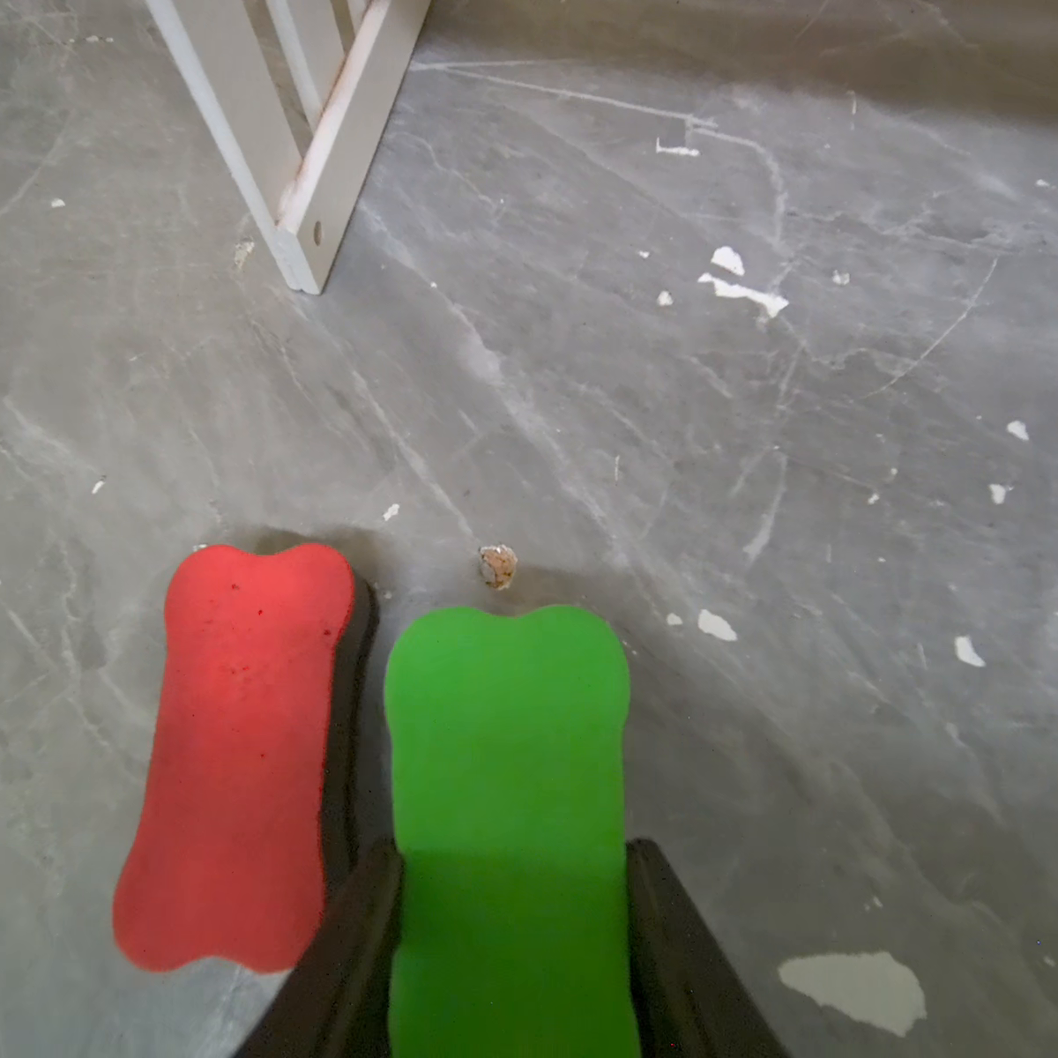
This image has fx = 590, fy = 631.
Input: Find the true width of the red eraser at (241, 751). In centimeters, please. Number only.
Output: 3.6
Input: At what distance from the camera does the green eraser at (503, 733) appear, in centimeters? Number only.
Output: 9.0
Input: depth from camera for the red eraser at (241, 751)
In centimeters, please. Number only.
Output: 10.7
